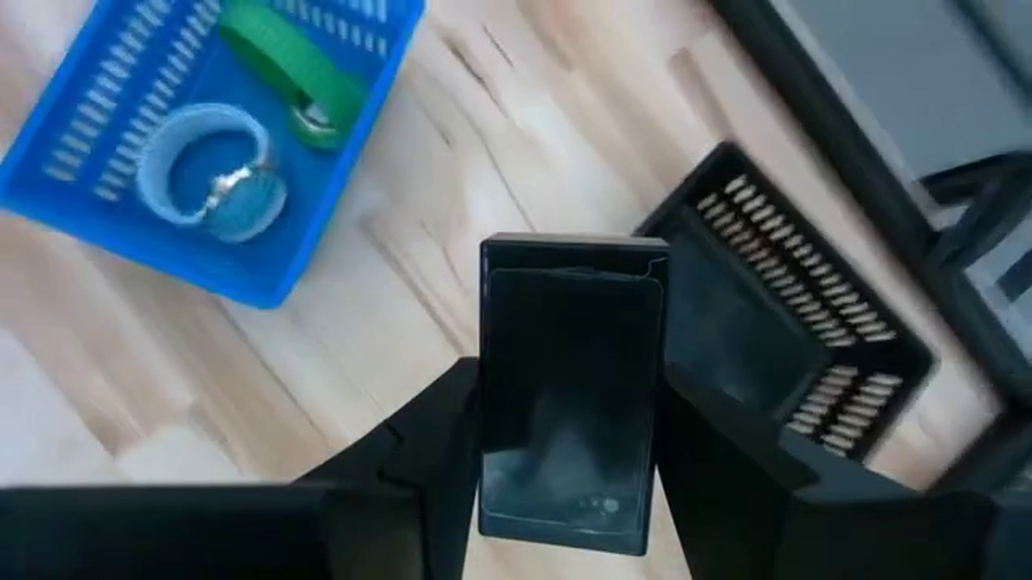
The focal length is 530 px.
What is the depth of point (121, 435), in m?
0.244
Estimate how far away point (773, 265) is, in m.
0.288
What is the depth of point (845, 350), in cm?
29.4
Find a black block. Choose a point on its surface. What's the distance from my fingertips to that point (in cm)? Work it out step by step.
Where the fingertips would meet: at (566, 382), depth: about 10.9 cm
Black block: at (568, 387), depth: about 9.5 cm
Forward = object depth - fingertip depth = 9.5 - 10.9 = -1.4 cm
Right of the fingertips: about -0.1 cm
Down from the fingertips: about -0.2 cm
Distance = sqrt(forward^2 + right^2 + down^2) = sqrt((-1.4)^2 + (-0.1)^2 + (-0.2)^2) = 1.4 cm
